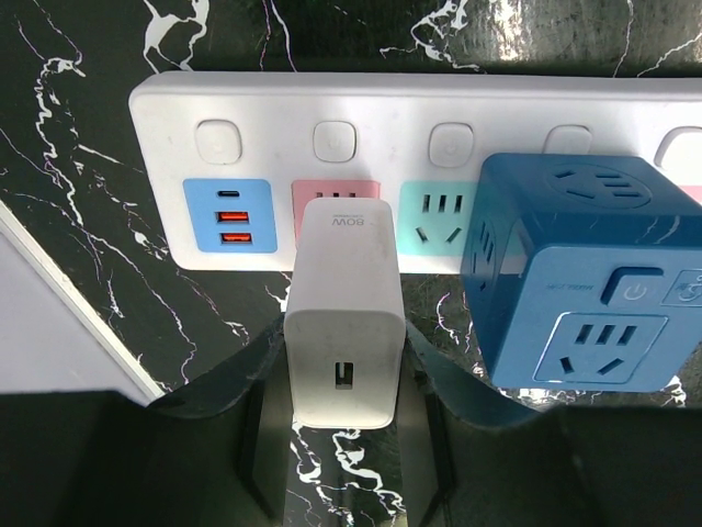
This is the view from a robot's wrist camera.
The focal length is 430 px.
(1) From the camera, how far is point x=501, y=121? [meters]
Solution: About 0.15 m
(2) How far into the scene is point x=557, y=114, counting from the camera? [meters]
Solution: About 0.15 m
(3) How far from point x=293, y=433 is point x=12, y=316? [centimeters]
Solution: About 19 cm
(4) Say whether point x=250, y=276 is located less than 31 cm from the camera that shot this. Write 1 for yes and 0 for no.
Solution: 1
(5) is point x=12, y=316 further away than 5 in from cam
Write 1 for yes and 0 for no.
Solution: 1
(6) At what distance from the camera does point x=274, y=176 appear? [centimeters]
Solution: About 16 cm
